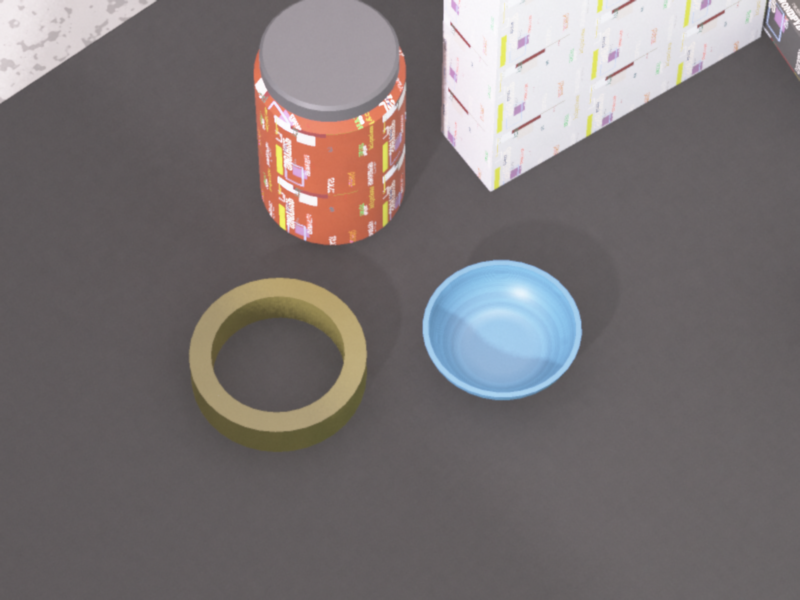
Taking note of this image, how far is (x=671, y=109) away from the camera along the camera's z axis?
2.07 m

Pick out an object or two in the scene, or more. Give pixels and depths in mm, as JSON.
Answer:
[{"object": "jar", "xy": [331, 120], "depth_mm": 1910}]

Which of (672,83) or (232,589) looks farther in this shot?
(672,83)

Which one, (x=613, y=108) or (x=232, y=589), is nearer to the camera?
(x=232, y=589)

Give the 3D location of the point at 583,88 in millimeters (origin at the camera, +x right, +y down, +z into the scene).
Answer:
(107, -123, 2012)

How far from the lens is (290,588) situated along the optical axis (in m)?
1.91

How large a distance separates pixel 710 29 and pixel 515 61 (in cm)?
16.7

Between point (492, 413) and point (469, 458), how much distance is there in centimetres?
3.2

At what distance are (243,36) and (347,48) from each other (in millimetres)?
191

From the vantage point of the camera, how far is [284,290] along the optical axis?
1.98 meters

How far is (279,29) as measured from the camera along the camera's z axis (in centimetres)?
192.7

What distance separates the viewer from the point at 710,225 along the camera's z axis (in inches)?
79.92

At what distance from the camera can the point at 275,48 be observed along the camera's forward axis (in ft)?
6.30

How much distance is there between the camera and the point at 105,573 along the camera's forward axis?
6.274ft

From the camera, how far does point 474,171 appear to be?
2.05 m

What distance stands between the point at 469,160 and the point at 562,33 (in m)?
0.13

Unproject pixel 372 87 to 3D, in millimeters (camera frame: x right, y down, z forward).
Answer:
(-15, -117, 1907)
